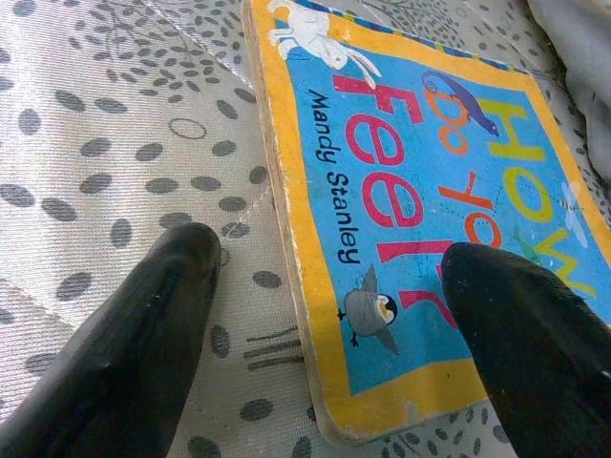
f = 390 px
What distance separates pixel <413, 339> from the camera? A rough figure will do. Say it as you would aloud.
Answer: Eleven centimetres.
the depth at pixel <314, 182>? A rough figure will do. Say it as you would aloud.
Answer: Twelve centimetres.
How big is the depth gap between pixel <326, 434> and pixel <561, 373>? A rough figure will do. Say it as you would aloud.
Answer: Three centimetres.
